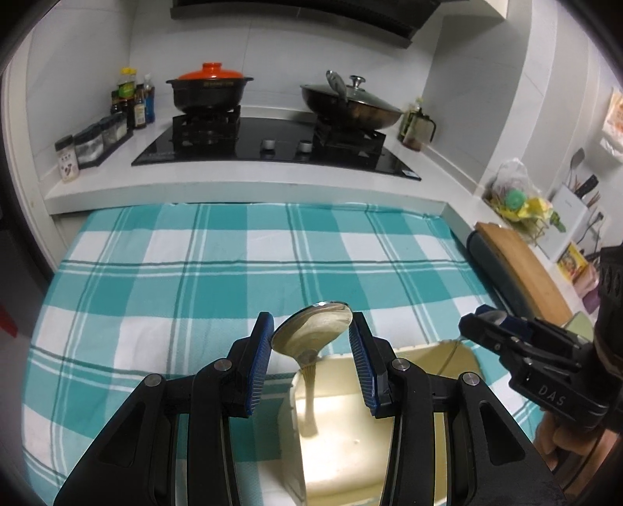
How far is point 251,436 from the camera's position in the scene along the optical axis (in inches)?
7.42

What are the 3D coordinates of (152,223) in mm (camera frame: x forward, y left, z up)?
(367, 286, 63)

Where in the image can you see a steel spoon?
(311, 334)

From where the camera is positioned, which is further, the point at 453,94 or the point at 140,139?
the point at 453,94

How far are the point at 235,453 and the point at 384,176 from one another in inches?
24.21

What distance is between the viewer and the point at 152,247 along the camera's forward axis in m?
0.333

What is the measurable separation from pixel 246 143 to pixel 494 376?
72.2 centimetres

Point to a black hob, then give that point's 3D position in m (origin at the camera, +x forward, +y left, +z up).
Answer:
[272, 148], at (0.518, 0.086, 0.257)

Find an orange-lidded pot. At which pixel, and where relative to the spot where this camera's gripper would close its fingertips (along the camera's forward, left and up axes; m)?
(210, 89), offset (0.320, 0.244, 0.452)

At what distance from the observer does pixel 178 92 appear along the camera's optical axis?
0.448 metres

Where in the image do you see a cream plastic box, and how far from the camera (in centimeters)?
[350,447], 19.2 centimeters

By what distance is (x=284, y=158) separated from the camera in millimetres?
512

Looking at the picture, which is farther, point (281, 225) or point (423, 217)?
point (423, 217)

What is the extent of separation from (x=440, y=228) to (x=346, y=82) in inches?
27.20

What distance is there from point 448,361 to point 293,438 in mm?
148

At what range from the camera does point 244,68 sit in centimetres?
66.2

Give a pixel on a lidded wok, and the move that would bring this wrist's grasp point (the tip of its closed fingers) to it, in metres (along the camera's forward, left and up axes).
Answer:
(350,101), offset (0.361, -0.099, 0.416)

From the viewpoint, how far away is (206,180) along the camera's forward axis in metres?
0.401

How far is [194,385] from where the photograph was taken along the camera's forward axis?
6.4 centimetres

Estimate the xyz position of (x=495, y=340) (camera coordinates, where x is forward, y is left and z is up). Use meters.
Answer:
(0.118, -0.124, -0.055)

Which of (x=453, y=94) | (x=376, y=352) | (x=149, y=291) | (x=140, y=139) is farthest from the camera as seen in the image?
(x=453, y=94)

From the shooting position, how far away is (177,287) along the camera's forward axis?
29.4 cm
